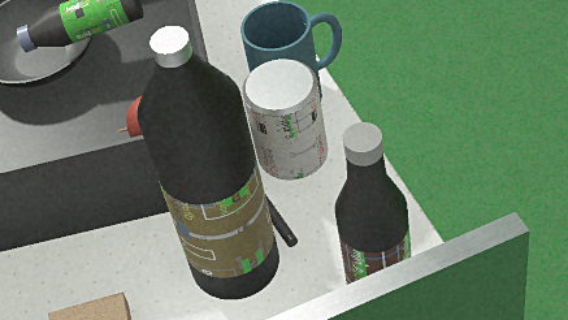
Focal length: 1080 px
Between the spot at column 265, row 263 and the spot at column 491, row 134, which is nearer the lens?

The spot at column 265, row 263

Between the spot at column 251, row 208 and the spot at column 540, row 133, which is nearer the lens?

The spot at column 251, row 208

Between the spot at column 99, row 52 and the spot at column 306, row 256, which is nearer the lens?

The spot at column 306, row 256

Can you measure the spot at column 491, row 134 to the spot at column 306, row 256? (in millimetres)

1308 mm

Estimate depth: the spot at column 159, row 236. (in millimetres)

1093 mm

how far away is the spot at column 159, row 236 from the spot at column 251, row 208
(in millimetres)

177 mm

